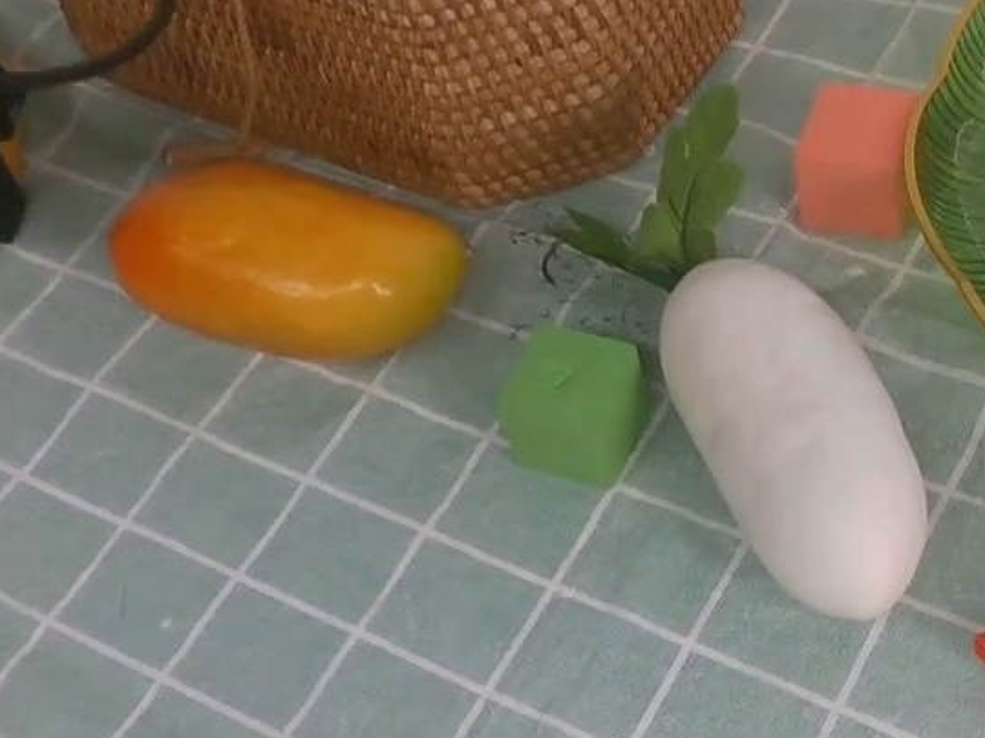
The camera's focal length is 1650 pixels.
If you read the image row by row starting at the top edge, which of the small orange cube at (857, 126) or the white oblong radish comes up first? the small orange cube
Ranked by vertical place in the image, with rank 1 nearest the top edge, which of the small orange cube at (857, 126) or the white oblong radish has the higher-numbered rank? the white oblong radish
